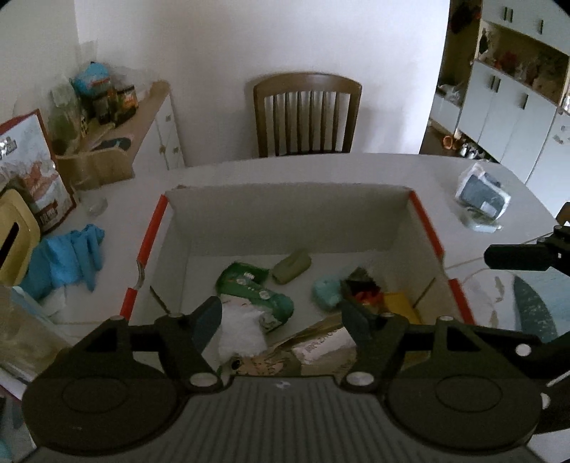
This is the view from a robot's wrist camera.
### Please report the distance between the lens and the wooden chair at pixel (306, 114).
I'd estimate 102.1 cm.

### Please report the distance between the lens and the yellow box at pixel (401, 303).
I'd estimate 25.1 cm.

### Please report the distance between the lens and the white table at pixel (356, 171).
I'd estimate 47.2 cm.

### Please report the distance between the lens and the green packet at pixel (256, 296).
I'd estimate 25.6 cm.

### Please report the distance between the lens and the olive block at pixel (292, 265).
I'd estimate 31.2 cm.

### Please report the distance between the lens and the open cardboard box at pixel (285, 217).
I'd estimate 29.6 cm.

